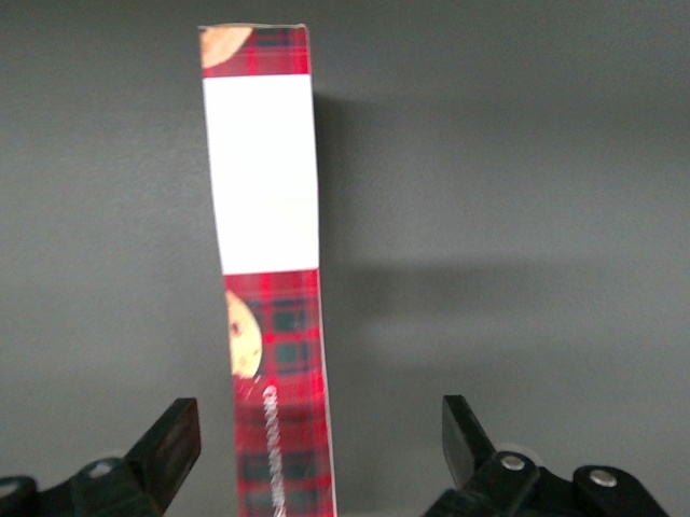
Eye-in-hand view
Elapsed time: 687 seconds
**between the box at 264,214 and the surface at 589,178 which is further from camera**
Comparing how far the box at 264,214 and the surface at 589,178 are from the camera, the farther is the surface at 589,178.

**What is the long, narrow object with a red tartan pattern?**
It looks like a cardboard food package, seen from a narrow side.

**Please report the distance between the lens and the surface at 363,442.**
The distance from the camera to the surface at 363,442 is 10.3 inches.

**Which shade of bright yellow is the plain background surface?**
It isn't yellow; it's grey.

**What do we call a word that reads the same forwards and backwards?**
A palindrome

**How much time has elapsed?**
687 seconds

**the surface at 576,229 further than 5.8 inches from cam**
yes

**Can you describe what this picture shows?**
A narrow red tartan package with a blank white panel and pictures of cookies stands out against a plain grey surface, with two black gripper fingers at the bottom.

